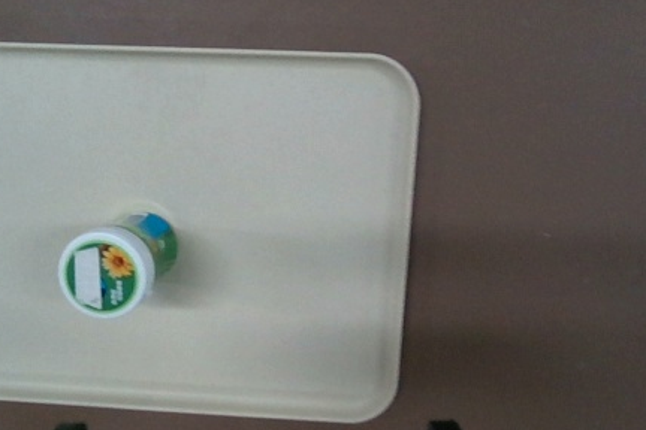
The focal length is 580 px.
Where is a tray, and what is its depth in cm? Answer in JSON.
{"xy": [275, 159], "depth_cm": 40.6}
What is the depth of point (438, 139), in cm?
40.0
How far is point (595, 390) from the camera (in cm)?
43.1
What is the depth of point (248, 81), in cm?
39.7
